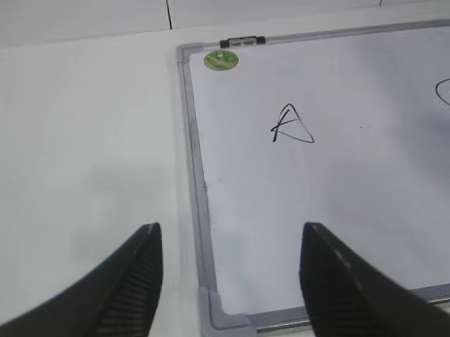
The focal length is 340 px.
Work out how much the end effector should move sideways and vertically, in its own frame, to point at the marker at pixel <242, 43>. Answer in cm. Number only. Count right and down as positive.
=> (1.9, -4.9)
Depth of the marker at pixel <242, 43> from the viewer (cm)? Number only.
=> 46.0
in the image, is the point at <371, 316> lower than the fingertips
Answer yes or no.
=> yes
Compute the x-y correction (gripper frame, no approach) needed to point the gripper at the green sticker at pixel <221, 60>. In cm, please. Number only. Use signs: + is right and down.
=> (-1.0, -2.9)
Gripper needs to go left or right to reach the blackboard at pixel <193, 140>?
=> left
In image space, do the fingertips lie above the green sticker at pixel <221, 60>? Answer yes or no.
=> no
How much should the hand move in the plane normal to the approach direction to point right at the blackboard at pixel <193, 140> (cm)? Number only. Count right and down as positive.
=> (-3.8, 4.4)
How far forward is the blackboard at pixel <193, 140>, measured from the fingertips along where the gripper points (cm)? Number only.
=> 25.0
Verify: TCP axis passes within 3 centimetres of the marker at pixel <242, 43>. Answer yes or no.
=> no
